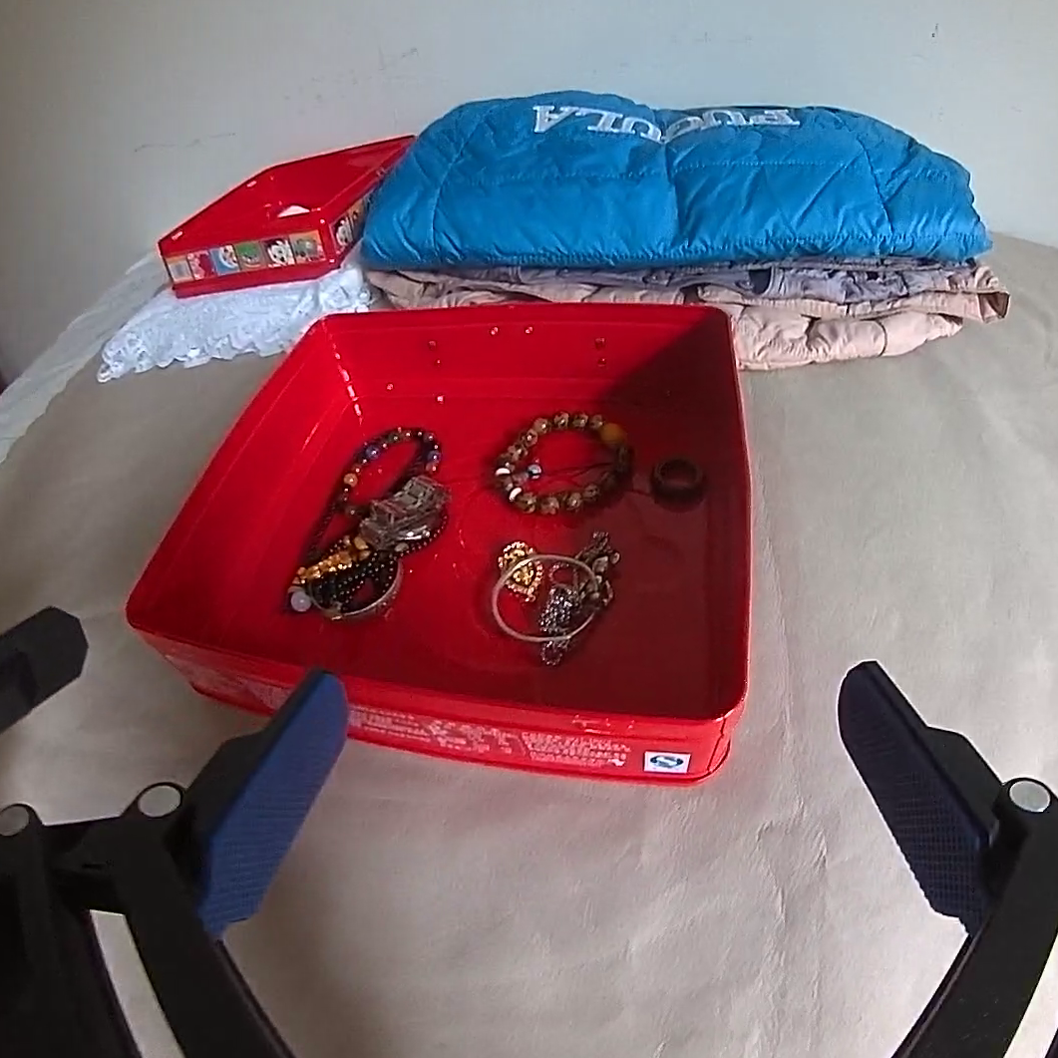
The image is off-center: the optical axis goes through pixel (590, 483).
1. Could you estimate the x, y, z coordinates of the jewelry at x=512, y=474 relative to the camera? I'd like them in mm, and the axes are x right, y down, z forward.
-42, -11, 322
